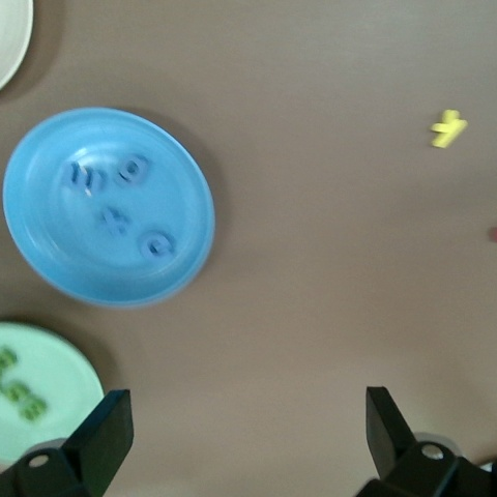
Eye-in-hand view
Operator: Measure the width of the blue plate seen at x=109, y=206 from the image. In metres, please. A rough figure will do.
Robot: 0.20 metres
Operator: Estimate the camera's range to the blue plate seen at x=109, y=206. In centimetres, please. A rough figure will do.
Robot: 41 centimetres
